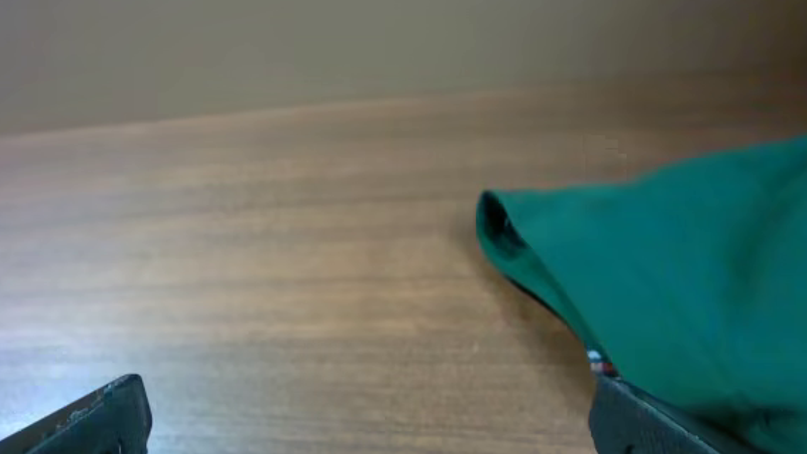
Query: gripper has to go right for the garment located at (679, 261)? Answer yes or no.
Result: Yes
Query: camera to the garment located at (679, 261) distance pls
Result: 0.252m
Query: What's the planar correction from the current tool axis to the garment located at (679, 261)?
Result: Right 0.164m and down 0.049m
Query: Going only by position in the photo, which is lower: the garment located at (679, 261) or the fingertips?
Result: The fingertips
